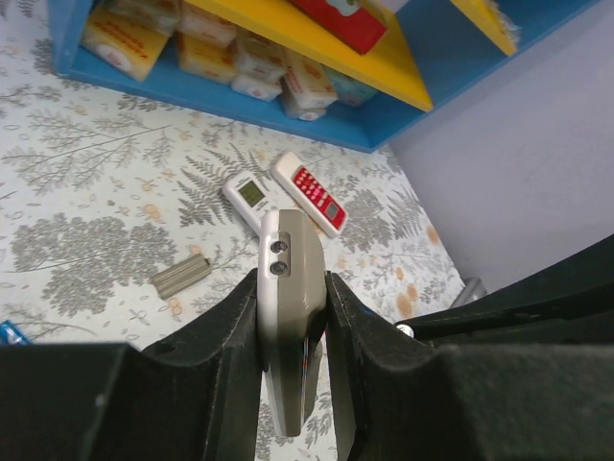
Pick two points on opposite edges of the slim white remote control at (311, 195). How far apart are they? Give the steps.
True size ≈ 12.8 cm
Edge pixels: (279, 160), (341, 228)
Size in pixels = √((341 - 279)² + (228 - 160)²) = 92 px
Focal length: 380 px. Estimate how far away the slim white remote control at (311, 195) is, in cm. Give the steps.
Distance from the camera = focal length · true size / size in pixels = 380 · 12.8 / 92 = 52.9 cm
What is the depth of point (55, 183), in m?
0.32
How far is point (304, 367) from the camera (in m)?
0.12
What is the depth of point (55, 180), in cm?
32.2
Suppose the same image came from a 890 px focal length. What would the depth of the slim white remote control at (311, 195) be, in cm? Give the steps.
Distance from the camera = focal length · true size / size in pixels = 890 · 12.8 / 92 = 123.8 cm
